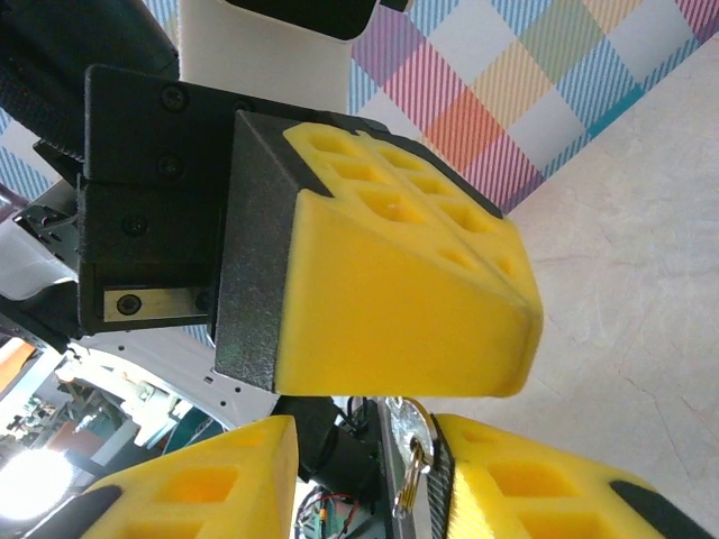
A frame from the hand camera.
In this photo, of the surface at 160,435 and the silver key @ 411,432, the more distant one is the surface at 160,435.
